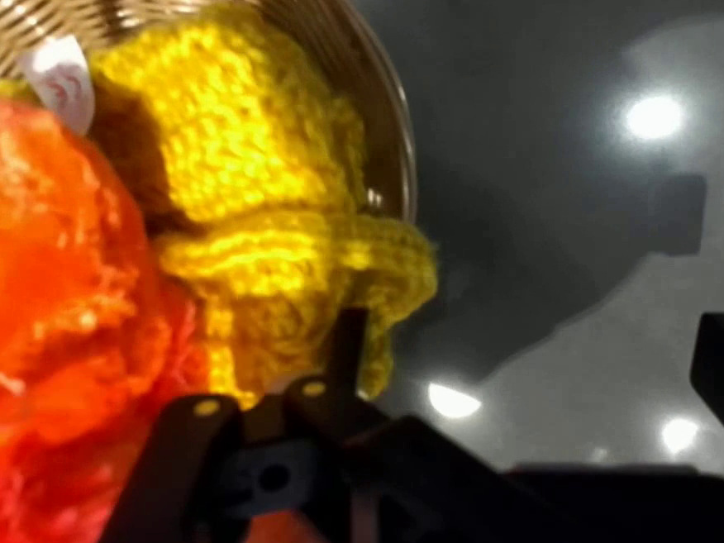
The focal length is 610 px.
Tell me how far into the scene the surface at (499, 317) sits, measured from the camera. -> 25 cm
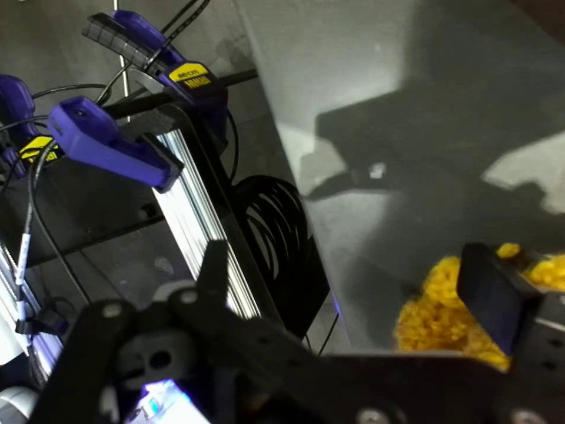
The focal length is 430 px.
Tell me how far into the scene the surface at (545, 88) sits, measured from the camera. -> 15 cm
